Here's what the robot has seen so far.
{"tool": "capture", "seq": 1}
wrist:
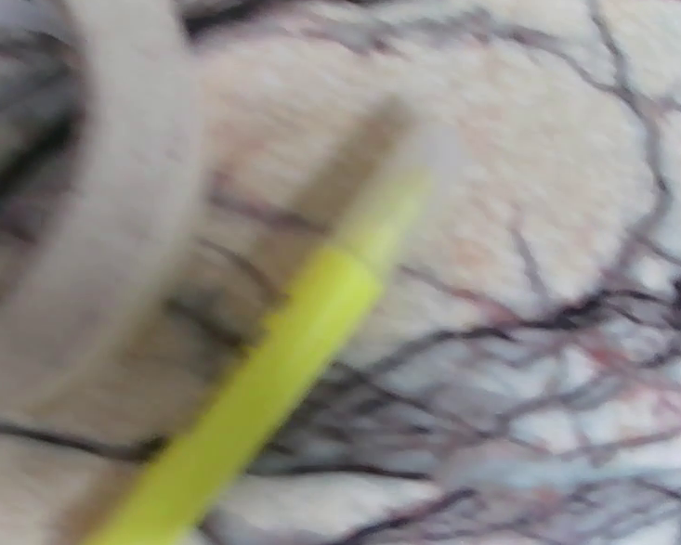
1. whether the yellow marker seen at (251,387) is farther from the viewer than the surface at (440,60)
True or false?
false
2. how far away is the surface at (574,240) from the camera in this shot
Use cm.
14
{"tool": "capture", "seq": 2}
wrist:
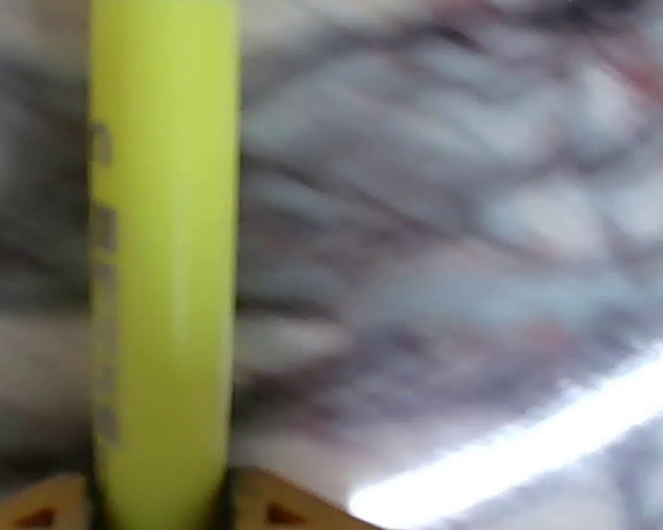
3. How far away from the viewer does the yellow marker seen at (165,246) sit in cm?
7
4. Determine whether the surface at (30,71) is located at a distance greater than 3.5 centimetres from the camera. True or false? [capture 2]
true
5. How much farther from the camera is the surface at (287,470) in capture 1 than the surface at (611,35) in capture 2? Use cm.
4
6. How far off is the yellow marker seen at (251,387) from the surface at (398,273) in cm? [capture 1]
4
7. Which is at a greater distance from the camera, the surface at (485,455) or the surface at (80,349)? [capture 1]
surface at (485,455)
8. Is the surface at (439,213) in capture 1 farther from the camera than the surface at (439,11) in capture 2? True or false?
true
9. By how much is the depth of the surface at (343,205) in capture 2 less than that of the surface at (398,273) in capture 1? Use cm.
5
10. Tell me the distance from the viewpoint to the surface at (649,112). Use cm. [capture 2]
10
